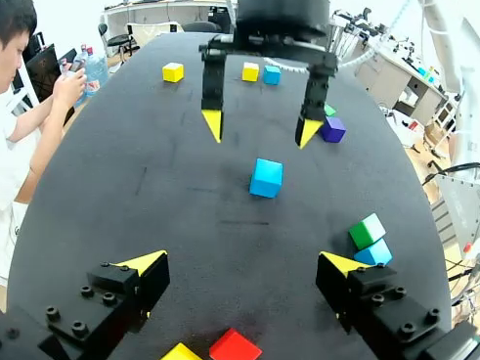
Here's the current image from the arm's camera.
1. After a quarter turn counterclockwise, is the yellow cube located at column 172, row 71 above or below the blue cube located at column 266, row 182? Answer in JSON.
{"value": "below"}
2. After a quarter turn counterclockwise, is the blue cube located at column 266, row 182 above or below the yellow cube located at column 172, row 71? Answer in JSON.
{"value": "above"}
